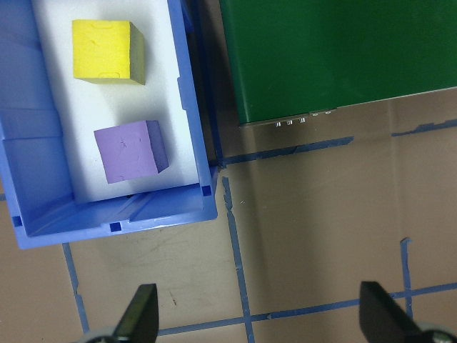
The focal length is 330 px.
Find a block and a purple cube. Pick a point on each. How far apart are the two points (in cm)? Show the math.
Block: at (108, 46), depth: about 34.8 cm
Purple cube: at (132, 149), depth: about 36.2 cm
Offset across the image: about 10.9 cm
Depth offset = 36.2 - 34.8 = 1.4 cm
Total distance = sqrt(offset across the image^2 + depth offset^2) = sqrt(10.9^2 + 1.4^2) = 11.0 cm
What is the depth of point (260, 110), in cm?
37.7
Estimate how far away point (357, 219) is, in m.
0.47
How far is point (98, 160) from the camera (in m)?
0.42
